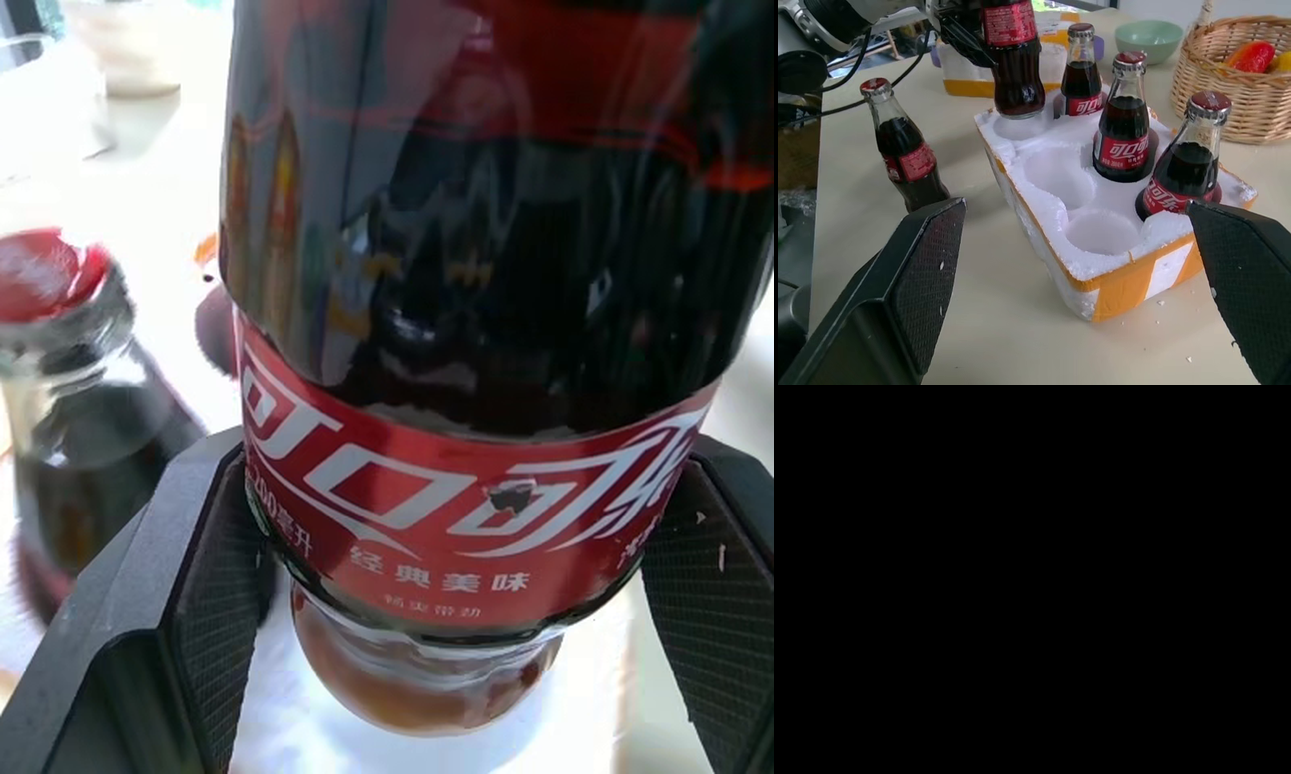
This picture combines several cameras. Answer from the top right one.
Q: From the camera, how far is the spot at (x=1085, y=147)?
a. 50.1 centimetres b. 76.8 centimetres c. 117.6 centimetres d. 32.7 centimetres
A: d.
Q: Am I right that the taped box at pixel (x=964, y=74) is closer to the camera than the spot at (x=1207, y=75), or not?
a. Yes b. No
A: b.
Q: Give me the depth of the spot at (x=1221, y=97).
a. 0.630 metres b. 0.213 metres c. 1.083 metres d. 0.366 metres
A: b.
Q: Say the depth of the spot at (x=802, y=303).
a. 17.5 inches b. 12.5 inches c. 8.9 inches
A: a.
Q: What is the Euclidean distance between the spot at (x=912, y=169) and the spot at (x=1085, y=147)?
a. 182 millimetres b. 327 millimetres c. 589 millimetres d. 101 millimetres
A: a.
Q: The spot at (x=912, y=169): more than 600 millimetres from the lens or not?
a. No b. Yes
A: a.
